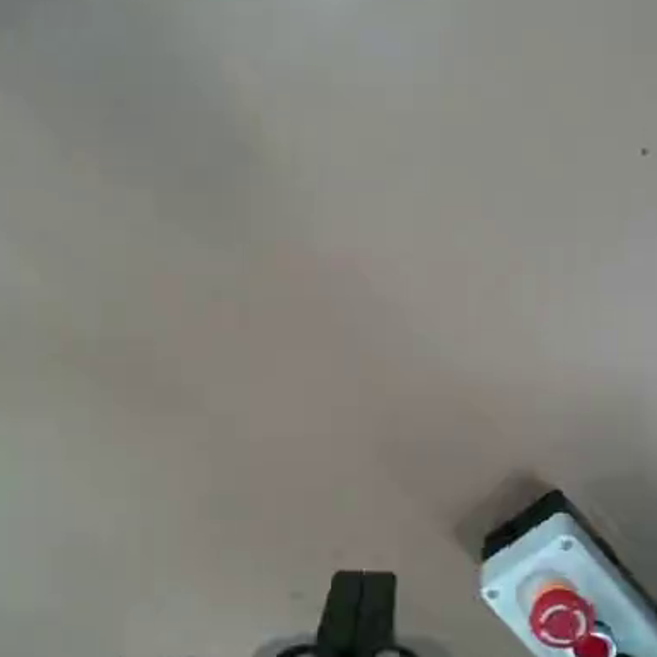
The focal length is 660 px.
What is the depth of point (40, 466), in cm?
50.2
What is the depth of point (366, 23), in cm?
38.9
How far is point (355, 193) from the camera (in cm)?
41.9
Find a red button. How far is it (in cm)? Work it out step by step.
Location: (560, 618)
Edge pixels: (534, 601), (584, 635)
Apparent size = √((584 - 534)² + (635 - 601)²) = 60 px
Real size ≈ 3.5 cm
Depth = focal length × real size / apparent size = 660 × 3.5 / 60 = 38.5 cm
